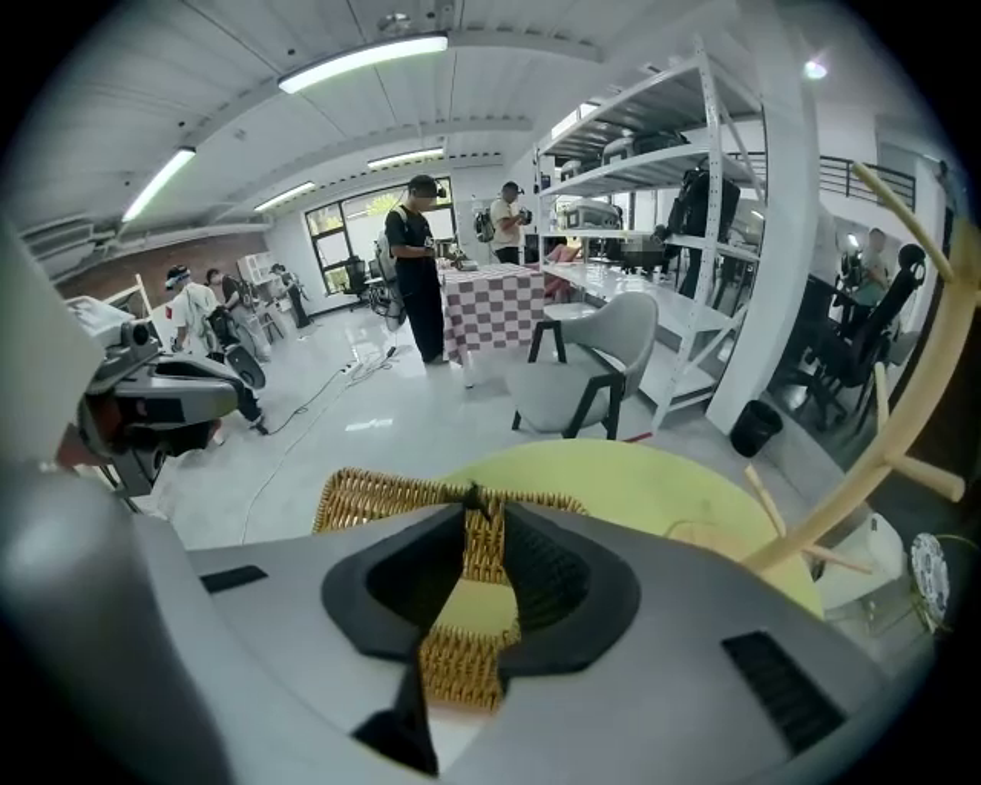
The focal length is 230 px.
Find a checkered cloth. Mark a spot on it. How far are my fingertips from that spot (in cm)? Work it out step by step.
Where the fingertips would meet: at (474, 497), depth ≈ 10.7 cm
Checkered cloth: at (492, 307), depth ≈ 142.1 cm
Forward = object depth − fingertip depth = 142.1 − 10.7 = 131.4 cm
Right of the fingertips ≈ 3.4 cm
Down from the fingertips ≈ -56.5 cm
Straight-line distance = √(forward² + right² + down²) = √(131.4² + 3.4² + (-56.5)²) = 143.1 cm
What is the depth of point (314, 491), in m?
1.083
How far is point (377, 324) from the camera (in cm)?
350.2
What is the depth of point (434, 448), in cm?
132.5
